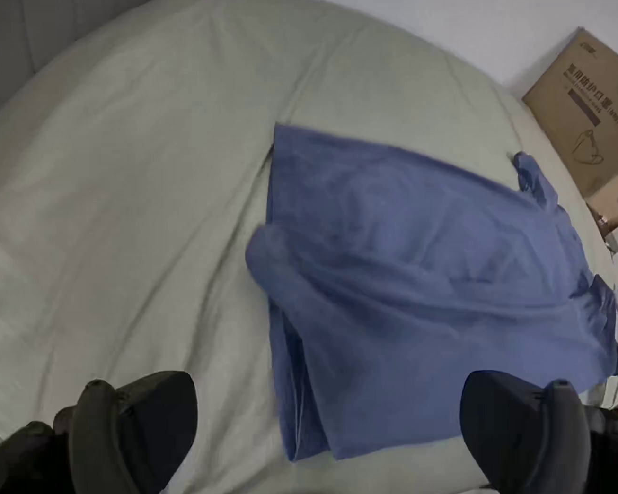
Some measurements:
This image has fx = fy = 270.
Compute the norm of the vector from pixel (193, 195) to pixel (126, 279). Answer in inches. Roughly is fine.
4
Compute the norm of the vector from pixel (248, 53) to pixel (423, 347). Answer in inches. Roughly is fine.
19
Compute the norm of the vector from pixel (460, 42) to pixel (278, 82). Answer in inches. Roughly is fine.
35
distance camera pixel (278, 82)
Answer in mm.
335
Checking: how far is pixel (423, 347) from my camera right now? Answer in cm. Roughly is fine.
21
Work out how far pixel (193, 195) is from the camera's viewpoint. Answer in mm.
224
